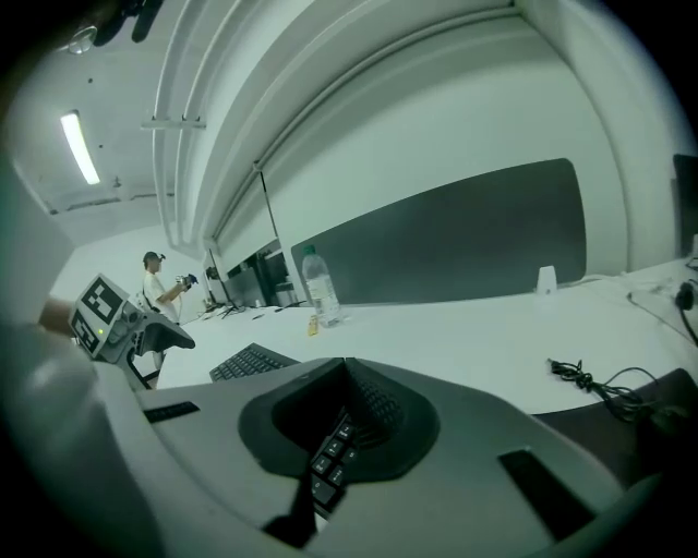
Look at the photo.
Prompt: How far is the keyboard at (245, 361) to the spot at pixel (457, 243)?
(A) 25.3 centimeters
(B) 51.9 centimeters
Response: B

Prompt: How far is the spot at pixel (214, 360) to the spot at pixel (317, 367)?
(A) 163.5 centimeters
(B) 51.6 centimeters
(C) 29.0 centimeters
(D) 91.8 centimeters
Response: B

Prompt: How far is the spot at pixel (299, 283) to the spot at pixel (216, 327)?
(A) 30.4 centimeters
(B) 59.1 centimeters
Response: B

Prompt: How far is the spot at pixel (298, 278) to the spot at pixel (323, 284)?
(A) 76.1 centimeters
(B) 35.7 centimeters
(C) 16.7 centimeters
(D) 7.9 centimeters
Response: A

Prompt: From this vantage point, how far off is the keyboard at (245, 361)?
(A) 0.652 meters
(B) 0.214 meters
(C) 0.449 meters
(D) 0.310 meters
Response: D

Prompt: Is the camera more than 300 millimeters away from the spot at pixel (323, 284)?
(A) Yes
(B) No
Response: A

